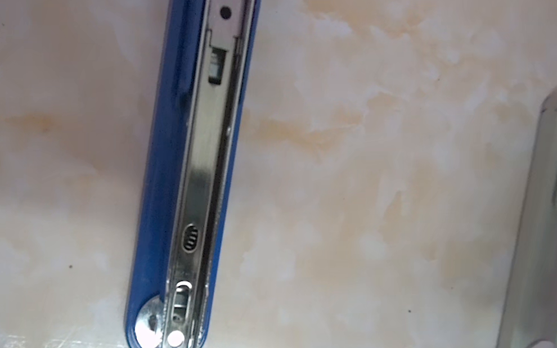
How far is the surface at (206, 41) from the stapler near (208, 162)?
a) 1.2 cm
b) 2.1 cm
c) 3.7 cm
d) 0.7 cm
c)

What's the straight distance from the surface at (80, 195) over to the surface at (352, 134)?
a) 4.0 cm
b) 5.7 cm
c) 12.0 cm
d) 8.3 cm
c)

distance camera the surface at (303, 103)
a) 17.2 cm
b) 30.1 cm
a)

